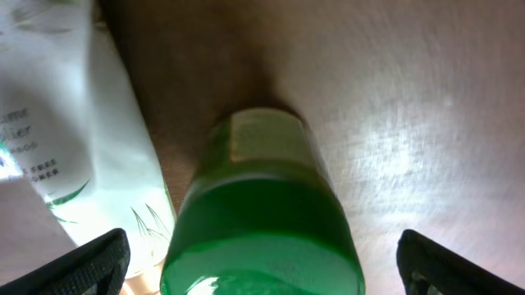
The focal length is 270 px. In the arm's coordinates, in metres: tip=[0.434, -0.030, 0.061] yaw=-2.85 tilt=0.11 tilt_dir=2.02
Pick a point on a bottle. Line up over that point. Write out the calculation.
Bottle: pixel (261, 242)
Going straight down, the gripper lands at: (258, 147)
Gap right in the image: about 0.001 m
Gap up in the image: about 0.020 m, ignoring height (the point only appears below the landing spot because of the viewpoint)
Image right, in the arm's axes = (cos(yaw), sin(yaw)) = (cos(-2.85), sin(-2.85)) = (-0.958, -0.287)
Image up, in the arm's axes = (-sin(yaw), cos(yaw)) = (0.287, -0.958)
Move = gap right * image right + gap up * image up = 0.001 * (-0.958, -0.287) + 0.020 * (0.287, -0.958) = (0.005, -0.019) m
Target = tip + move = (0.434, -0.030) + (0.005, -0.019) = (0.439, -0.049) m
Length of the move = sqrt(0.005^2 + (-0.019)^2) = 0.01965 m
Lined up already (within 0.02 m)? 0.01965 < 0.02, so yes
